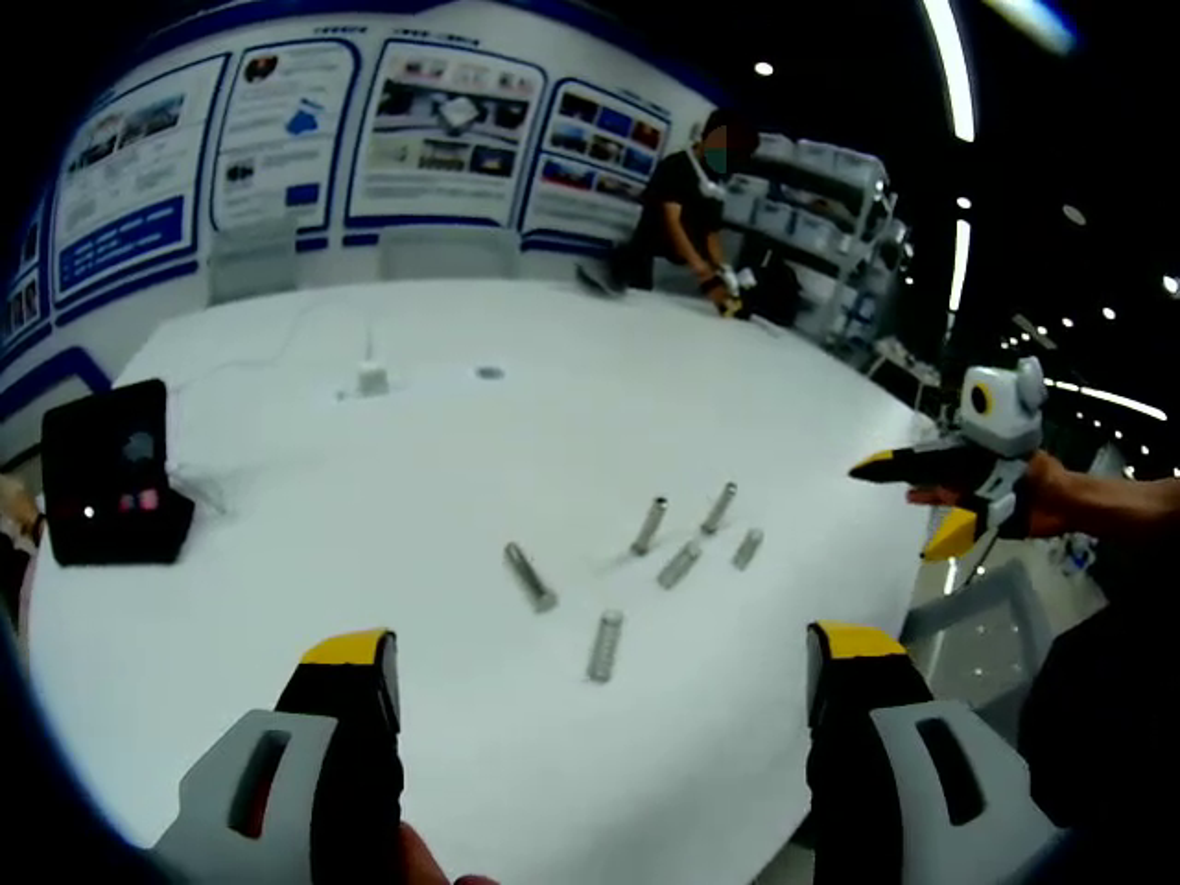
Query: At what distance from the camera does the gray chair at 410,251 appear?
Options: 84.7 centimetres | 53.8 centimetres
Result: 84.7 centimetres
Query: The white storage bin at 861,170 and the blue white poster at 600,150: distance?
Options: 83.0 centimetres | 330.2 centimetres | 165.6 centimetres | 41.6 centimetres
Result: 165.6 centimetres
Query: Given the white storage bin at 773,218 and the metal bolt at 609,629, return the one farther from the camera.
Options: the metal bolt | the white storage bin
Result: the white storage bin
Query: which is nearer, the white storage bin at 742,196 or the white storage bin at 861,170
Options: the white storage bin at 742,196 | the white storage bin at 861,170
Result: the white storage bin at 861,170
